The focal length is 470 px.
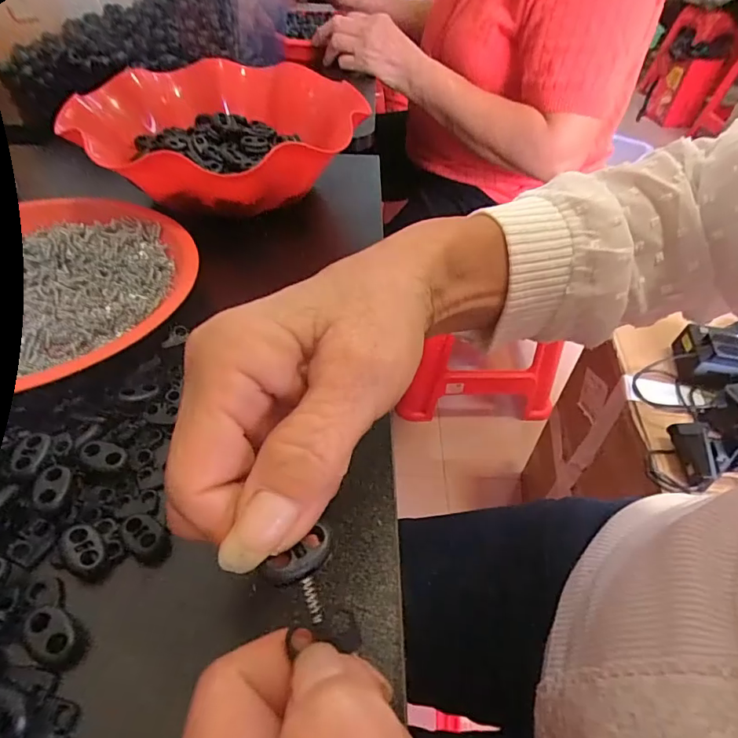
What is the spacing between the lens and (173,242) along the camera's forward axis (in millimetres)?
317

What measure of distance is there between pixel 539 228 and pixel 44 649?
25.6 centimetres

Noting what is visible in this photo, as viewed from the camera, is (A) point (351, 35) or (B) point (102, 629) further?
(A) point (351, 35)

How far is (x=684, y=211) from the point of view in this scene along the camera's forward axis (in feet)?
0.805

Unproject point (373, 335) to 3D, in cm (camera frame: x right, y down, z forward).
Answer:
(0.1, -1.0, 13.7)

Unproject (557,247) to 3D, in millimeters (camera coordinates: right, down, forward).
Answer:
(89, -57, 224)

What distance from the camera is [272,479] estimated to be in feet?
0.405

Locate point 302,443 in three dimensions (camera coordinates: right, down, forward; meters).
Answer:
(-0.017, 0.019, 0.124)

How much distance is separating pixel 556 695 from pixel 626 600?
68 mm

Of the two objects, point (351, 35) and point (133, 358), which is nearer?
point (133, 358)

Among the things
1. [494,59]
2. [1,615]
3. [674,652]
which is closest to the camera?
[1,615]

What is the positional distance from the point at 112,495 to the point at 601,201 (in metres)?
0.264

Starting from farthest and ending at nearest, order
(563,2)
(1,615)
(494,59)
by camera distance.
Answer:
(494,59) → (563,2) → (1,615)

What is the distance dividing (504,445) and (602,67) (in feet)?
2.546

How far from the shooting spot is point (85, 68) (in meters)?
0.505

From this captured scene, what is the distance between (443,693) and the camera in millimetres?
393

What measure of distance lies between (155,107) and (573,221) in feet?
1.358

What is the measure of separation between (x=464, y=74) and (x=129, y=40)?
17.33 inches

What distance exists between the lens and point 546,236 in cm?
22.0

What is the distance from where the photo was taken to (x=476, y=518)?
1.463 ft

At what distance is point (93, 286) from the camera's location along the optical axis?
0.300 metres

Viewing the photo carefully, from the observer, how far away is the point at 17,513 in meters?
0.193
